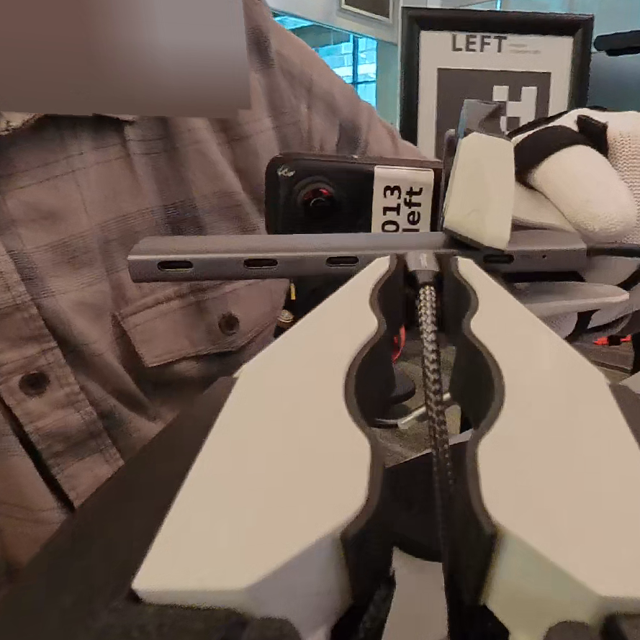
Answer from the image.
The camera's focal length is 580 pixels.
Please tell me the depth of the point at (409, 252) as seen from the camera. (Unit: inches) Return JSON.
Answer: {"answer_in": 6.0}
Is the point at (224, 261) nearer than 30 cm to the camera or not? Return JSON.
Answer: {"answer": true}
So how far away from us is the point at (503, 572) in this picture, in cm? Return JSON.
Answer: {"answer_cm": 6.6}
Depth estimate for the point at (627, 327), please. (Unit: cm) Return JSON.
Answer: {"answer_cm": 27.0}
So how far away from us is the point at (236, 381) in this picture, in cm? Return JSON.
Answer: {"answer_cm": 9.7}
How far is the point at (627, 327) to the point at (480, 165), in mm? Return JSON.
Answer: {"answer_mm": 163}
